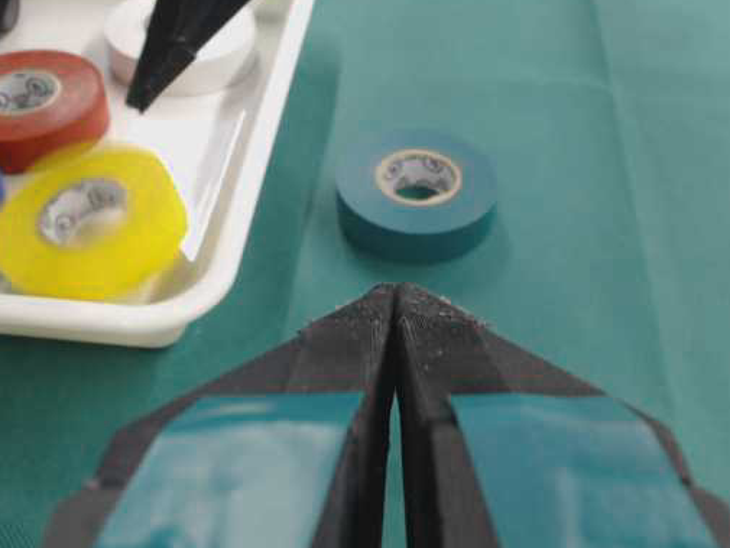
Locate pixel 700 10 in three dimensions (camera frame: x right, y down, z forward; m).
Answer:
(0.180, -0.141, 0.492)

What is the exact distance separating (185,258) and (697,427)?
7.01 inches

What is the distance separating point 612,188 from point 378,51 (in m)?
0.14

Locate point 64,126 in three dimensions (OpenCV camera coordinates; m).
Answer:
(-0.111, -0.055, 0.339)

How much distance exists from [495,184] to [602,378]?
87 mm

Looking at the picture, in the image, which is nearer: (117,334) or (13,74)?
(117,334)

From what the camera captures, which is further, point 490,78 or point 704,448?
point 490,78

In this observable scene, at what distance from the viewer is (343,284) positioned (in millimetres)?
323

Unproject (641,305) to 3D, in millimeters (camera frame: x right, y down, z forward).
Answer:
(97, 11, 323)

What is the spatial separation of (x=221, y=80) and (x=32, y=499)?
0.689 ft

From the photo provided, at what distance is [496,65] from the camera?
17.31 inches

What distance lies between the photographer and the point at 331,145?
38.6 cm

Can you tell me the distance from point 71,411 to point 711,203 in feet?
0.84

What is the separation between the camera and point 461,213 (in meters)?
0.33

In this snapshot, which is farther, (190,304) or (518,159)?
(518,159)

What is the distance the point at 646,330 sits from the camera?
315 millimetres

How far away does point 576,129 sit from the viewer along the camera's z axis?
403mm

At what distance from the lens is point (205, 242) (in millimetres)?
332

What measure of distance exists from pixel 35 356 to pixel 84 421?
33mm

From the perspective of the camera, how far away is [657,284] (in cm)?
33.2

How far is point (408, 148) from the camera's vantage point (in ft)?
1.19
